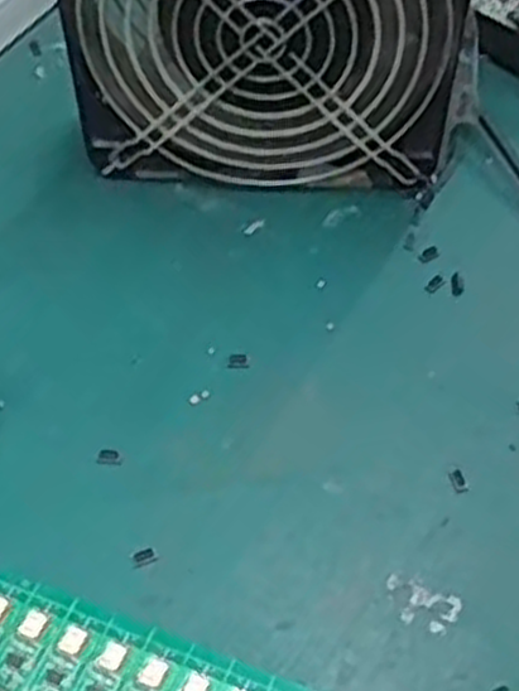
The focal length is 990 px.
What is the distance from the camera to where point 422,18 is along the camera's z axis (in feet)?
1.240

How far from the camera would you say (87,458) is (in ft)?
1.165

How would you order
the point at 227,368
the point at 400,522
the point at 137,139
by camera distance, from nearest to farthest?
1. the point at 400,522
2. the point at 227,368
3. the point at 137,139

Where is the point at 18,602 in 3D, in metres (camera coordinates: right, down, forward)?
(-0.079, 0.084, 0.319)

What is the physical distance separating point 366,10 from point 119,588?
22.6 centimetres

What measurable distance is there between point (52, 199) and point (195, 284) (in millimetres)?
75

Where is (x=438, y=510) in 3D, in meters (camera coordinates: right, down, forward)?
(0.064, 0.059, 0.344)

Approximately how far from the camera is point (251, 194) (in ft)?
1.444

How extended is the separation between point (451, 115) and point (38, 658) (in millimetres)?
270

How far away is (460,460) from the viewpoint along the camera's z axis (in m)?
0.357

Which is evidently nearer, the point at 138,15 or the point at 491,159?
the point at 138,15

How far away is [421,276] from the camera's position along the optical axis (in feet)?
1.355

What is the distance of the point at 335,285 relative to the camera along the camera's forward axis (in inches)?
16.10

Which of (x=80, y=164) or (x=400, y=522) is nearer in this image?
(x=400, y=522)

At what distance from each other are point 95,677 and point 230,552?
0.061 meters

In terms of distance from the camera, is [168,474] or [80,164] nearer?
[168,474]

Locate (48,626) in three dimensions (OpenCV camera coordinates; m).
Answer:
(-0.068, 0.090, 0.311)

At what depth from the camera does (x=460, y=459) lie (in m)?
0.358

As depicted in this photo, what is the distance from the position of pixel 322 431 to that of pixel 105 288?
0.357 feet

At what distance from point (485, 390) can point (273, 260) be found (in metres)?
0.104

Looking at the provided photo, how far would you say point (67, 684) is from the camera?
302 mm

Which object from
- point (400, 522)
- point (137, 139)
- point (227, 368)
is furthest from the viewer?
point (137, 139)

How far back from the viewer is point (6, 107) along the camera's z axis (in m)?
0.477
